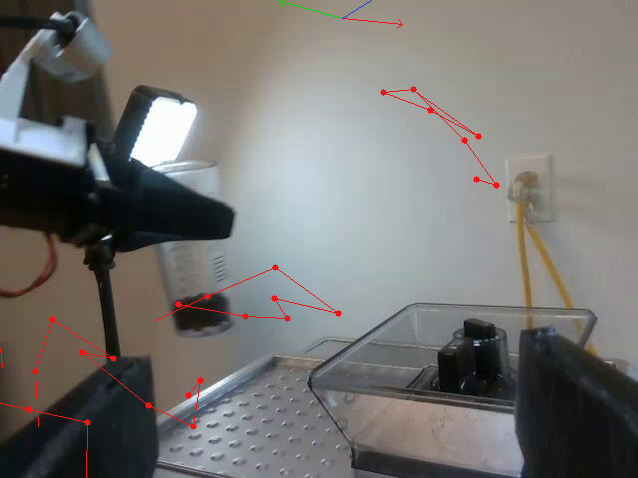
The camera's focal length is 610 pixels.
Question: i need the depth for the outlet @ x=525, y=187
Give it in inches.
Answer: approx. 43.7 inches

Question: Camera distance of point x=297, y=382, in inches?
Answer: approx. 19.3 inches

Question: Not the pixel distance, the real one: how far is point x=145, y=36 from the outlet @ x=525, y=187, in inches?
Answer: approx. 39.0 inches

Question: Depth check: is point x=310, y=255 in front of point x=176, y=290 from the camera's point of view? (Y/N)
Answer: N

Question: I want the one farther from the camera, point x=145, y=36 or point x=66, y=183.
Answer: point x=145, y=36

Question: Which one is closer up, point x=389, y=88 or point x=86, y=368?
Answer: point x=389, y=88

